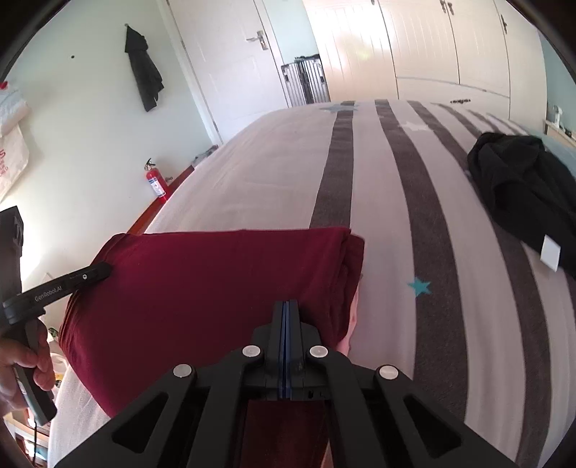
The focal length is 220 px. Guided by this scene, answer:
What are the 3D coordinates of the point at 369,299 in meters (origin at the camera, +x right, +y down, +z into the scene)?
(0.058, 0.034, 0.151)

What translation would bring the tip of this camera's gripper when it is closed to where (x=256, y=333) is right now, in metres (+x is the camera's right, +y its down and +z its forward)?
(-0.015, 0.000, -0.036)

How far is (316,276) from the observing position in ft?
0.402

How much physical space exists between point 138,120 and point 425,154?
1.832m

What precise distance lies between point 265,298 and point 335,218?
0.409 ft

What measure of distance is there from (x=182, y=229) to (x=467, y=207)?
351mm

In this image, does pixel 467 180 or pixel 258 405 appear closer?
pixel 258 405

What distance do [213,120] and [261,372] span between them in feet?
7.525

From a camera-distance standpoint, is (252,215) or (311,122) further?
(311,122)

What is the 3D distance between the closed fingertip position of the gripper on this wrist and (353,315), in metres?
0.043

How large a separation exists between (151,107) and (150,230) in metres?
1.646

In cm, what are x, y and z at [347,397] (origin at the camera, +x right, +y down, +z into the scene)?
(1.8, 4.3, 5.4)

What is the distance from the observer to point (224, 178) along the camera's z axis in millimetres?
350

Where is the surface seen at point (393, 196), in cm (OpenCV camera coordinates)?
(11.3, -5.9, 21.8)

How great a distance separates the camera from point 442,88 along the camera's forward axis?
29.00 inches

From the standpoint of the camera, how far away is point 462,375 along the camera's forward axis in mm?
92

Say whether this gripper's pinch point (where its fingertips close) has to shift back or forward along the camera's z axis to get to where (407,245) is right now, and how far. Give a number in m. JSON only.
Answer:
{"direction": "forward", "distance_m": 0.043}

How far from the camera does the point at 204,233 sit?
18.5 centimetres

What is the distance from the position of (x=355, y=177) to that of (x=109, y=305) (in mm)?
302

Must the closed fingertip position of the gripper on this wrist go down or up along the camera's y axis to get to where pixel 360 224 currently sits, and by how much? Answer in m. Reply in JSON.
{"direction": "up", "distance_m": 0.061}

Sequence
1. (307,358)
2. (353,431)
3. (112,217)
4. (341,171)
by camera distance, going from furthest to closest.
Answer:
(112,217) > (341,171) > (307,358) > (353,431)

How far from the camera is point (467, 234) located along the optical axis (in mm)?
160

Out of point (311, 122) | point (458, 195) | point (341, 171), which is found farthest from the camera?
point (311, 122)

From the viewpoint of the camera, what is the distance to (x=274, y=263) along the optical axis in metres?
0.141

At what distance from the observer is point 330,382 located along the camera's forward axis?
0.061 meters

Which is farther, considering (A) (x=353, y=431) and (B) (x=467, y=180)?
(B) (x=467, y=180)

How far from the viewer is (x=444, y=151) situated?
0.848 feet
